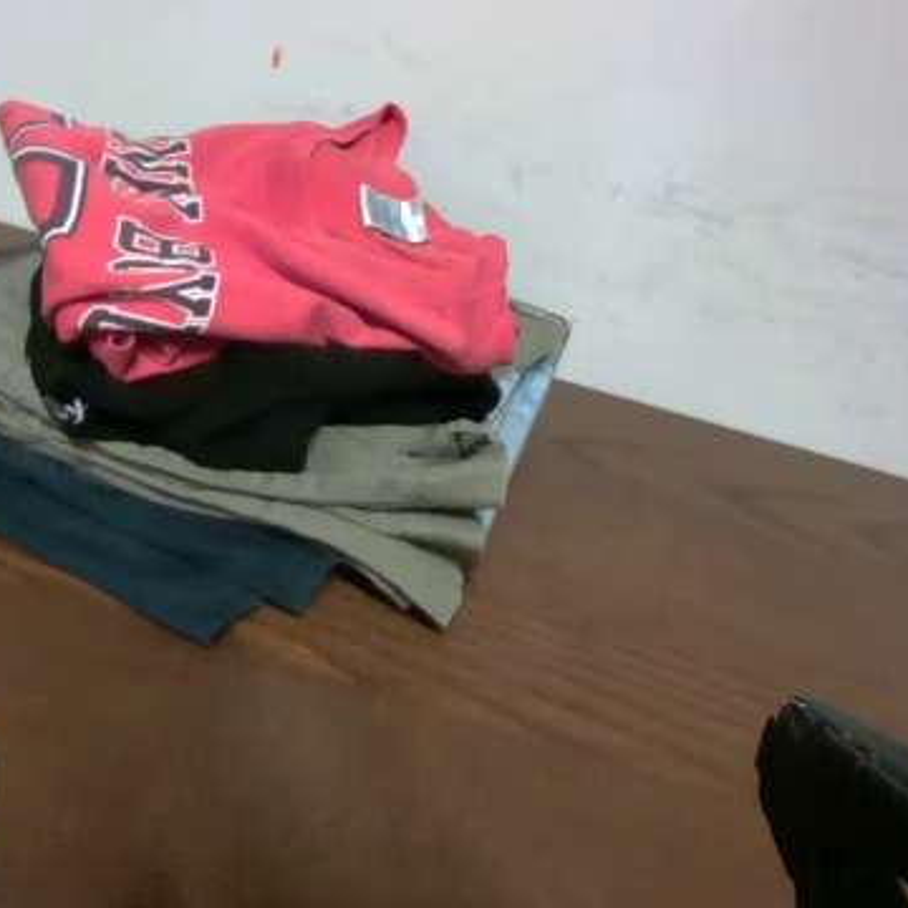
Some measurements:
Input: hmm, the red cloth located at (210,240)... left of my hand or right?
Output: Left.
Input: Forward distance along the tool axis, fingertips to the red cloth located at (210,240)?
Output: Still 0.291 m.
